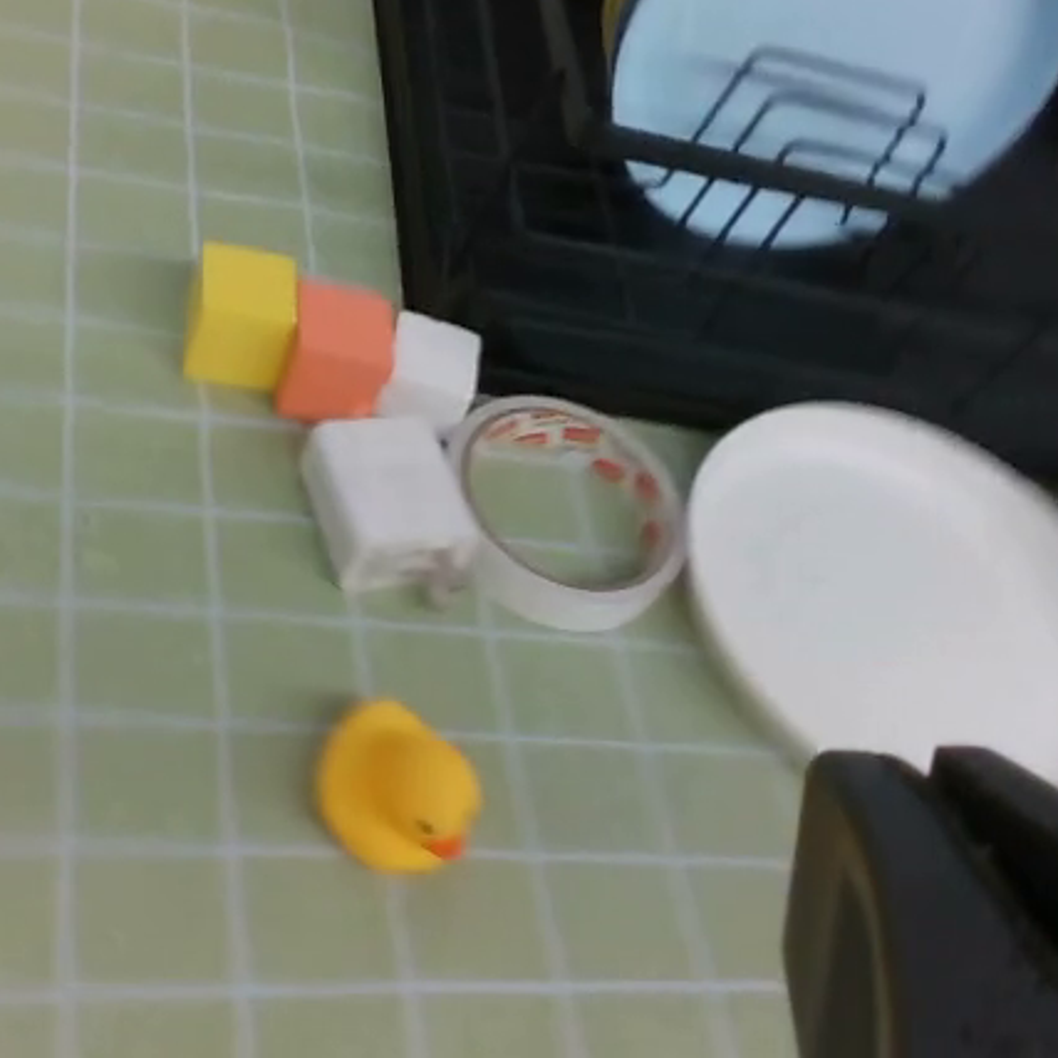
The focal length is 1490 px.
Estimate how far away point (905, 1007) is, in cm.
7.7
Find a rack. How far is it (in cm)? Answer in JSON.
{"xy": [972, 308], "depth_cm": 69.5}
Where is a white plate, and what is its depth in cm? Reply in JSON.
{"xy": [900, 600], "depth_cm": 57.4}
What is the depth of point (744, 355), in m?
0.589
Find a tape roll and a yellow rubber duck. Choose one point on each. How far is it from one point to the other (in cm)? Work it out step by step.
Tape roll: pixel (536, 424), depth ≈ 56.1 cm
Yellow rubber duck: pixel (395, 786), depth ≈ 42.8 cm
Difference across the image ≈ 12.4 cm
Depth difference = 56.1 − 42.8 = 13.3 cm
Total distance = √(difference across the image² + depth difference²) = √(12.4² + 13.3²) = 18.2 cm
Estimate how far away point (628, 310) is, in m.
0.599
